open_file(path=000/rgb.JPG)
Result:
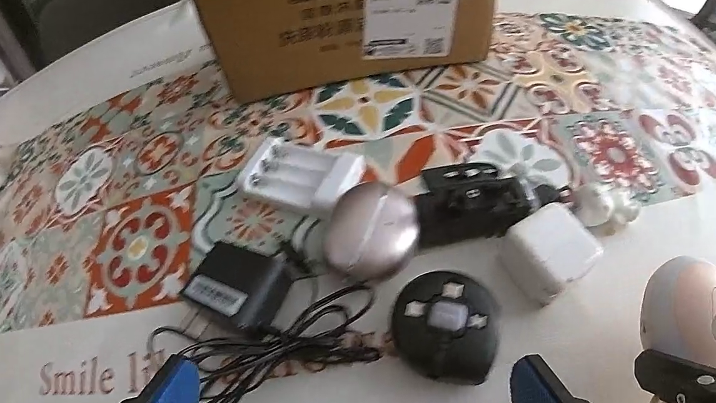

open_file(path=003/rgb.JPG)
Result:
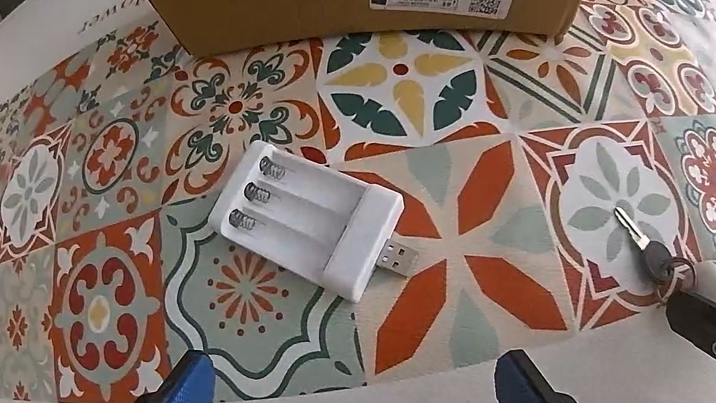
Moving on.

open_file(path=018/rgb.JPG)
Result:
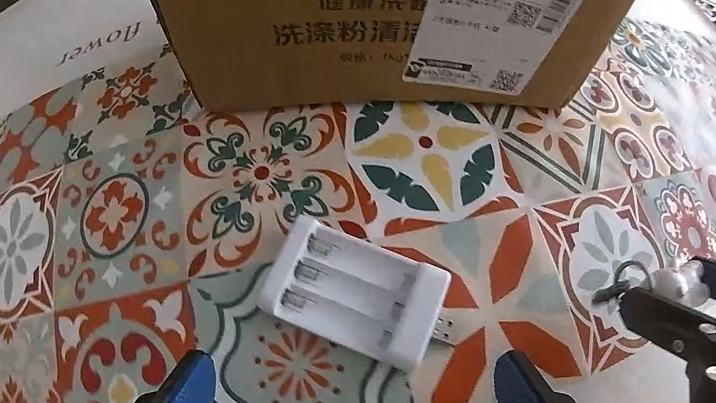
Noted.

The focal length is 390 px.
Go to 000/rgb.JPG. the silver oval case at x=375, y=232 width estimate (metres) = 0.050
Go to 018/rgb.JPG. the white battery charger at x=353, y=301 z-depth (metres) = 0.171
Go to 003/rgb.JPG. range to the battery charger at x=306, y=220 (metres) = 0.166
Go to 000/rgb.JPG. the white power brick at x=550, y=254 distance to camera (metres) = 0.181
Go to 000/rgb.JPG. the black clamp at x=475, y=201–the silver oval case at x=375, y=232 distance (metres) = 0.059
